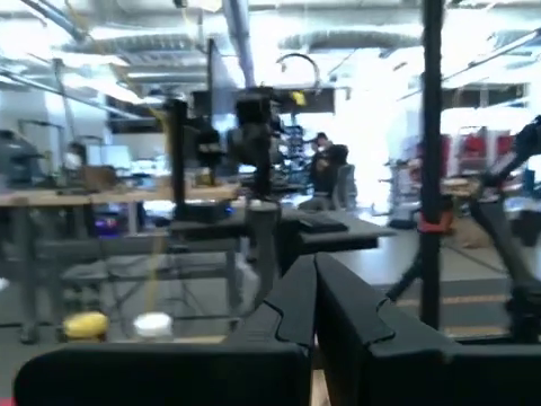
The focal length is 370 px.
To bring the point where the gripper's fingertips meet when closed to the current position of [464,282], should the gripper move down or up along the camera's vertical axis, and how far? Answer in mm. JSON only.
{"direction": "down", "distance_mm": 629}

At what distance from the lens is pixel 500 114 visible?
4.743m

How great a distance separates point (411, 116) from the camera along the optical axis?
15.786ft

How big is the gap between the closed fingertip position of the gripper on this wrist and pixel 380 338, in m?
0.051

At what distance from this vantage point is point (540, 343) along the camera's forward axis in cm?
81.3

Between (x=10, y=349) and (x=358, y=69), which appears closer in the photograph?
(x=10, y=349)

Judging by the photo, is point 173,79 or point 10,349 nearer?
point 10,349

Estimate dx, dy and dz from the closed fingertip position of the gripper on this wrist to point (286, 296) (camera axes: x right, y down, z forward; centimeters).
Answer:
(-1.1, -0.1, -3.3)

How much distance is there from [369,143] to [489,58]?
1845 mm

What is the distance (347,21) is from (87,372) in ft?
16.522

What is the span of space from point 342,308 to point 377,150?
5.100 meters

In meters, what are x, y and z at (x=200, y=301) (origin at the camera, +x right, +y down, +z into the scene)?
(-0.522, 0.736, 2.738)

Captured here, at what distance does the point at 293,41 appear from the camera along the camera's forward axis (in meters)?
4.497

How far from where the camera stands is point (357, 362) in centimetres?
6.5

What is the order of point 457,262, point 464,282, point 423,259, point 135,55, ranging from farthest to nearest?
point 135,55 > point 457,262 > point 464,282 > point 423,259

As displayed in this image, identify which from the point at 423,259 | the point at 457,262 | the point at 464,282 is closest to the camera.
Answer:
the point at 423,259

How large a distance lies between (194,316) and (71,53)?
381.6 cm

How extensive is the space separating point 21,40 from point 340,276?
561.9 cm

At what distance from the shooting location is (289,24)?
4430 millimetres

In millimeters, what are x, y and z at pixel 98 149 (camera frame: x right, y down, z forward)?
(-2250, -703, 4872)

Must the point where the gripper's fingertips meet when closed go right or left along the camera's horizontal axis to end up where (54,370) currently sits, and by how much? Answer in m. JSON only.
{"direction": "left", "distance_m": 0.036}

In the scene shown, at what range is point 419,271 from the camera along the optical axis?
0.818 meters

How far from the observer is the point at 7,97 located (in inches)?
175.22

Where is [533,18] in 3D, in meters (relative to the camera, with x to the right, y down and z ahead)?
(3.229, -2.260, 4.319)

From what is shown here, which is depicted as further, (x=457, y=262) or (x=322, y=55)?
(x=322, y=55)

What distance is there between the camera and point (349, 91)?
15.813 feet

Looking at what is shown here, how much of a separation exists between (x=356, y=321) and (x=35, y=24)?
5.567 m
